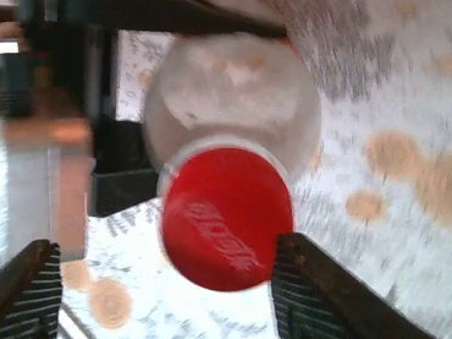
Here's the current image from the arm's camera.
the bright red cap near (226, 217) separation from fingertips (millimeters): 15
